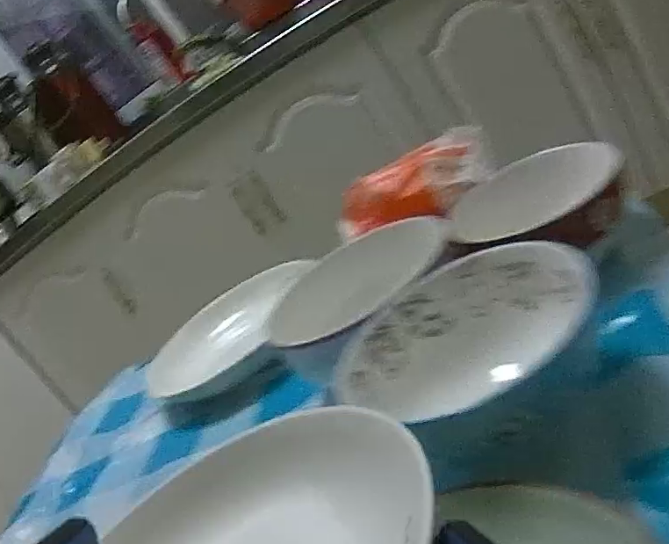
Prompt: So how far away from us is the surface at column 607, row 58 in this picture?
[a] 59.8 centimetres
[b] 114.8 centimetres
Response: b

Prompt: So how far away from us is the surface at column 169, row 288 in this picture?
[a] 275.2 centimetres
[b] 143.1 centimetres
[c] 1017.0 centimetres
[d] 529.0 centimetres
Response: b

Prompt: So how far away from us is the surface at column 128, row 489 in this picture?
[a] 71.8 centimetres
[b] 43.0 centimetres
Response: b

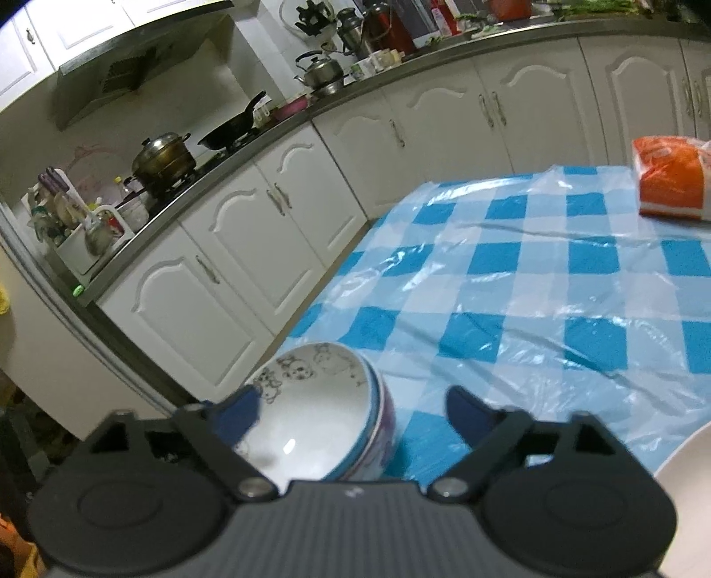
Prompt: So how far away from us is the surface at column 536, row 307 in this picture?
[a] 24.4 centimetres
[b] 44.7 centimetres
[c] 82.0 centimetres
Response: a

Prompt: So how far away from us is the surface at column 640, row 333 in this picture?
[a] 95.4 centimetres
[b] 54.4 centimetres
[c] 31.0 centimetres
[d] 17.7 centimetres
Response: d

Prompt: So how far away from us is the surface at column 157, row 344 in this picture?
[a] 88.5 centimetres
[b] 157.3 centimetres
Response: a

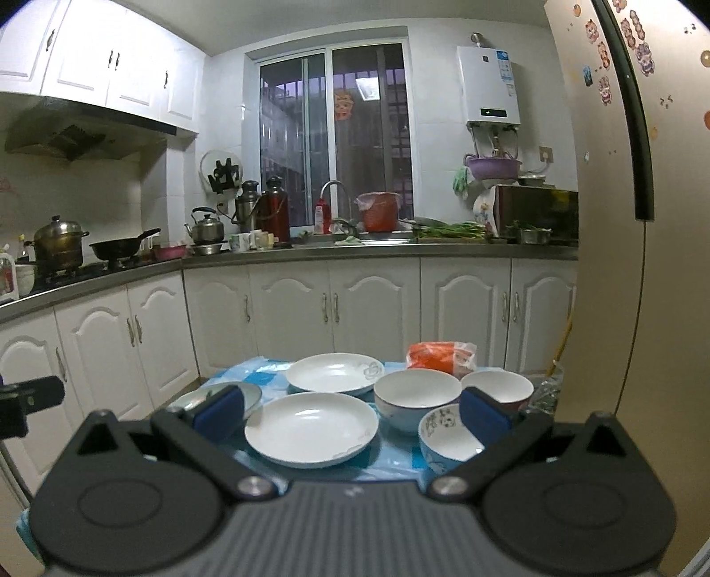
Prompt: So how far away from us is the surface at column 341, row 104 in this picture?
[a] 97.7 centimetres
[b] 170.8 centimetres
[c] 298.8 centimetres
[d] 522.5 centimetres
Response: b

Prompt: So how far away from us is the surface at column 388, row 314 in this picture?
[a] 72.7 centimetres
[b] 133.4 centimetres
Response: b

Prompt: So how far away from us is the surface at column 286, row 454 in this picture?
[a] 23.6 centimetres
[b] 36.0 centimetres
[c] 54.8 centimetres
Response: b

